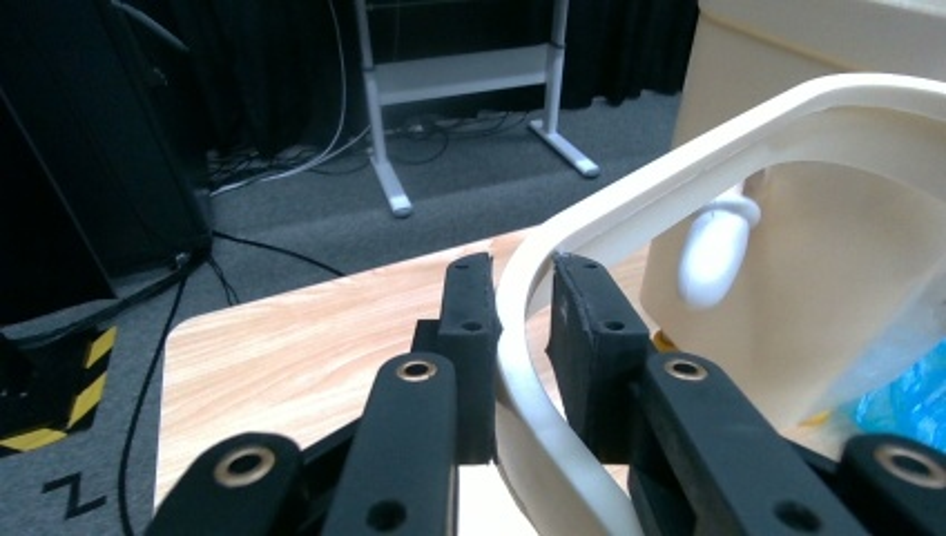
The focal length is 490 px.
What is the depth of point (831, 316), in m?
0.235
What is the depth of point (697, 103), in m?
0.260
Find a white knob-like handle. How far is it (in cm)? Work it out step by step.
Location: (712, 253)
Edge pixels: (687, 234), (743, 256)
Size in the image = sqrt((743 - 687)^2 + (256 - 234)^2) = 60 px
True size ≈ 2.5 cm
Depth = focal length * true size / size in the image = 490 * 2.5 / 60 = 20.4 cm
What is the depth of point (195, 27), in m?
1.613
